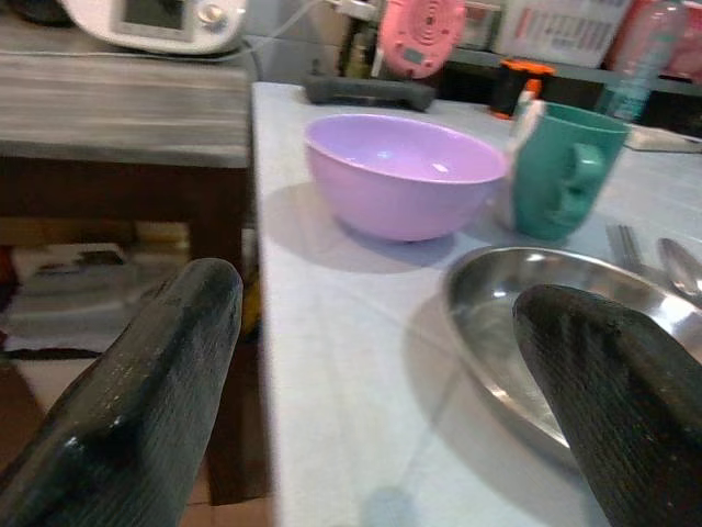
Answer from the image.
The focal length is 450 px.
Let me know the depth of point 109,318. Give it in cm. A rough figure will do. 84 cm
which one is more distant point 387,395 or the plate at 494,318 the plate at 494,318
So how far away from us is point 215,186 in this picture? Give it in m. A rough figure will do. 0.44 m
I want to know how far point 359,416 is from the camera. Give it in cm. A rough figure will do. 19 cm
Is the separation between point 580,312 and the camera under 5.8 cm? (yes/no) no
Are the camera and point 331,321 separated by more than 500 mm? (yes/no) no
